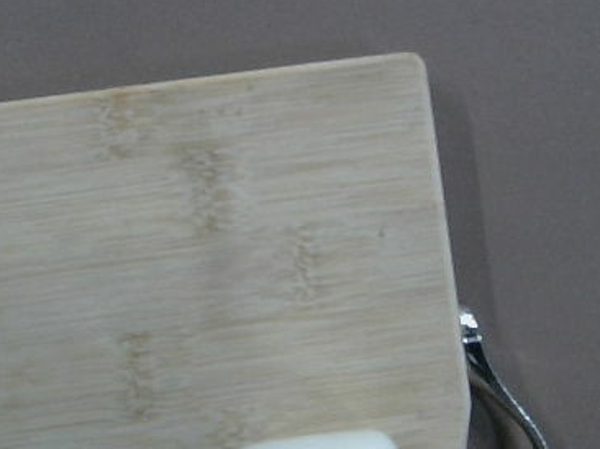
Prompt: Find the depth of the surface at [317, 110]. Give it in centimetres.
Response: Somewhere near 16.7 centimetres.

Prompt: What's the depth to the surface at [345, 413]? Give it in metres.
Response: 0.169 metres from the camera.

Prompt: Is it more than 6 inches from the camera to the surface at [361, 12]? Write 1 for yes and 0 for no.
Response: 1

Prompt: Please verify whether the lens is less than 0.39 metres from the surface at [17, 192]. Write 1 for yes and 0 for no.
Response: 1

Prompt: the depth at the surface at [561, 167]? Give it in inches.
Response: The camera is 7.5 inches from the surface at [561, 167].

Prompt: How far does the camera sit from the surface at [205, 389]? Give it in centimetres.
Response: The camera is 16.7 centimetres from the surface at [205, 389].

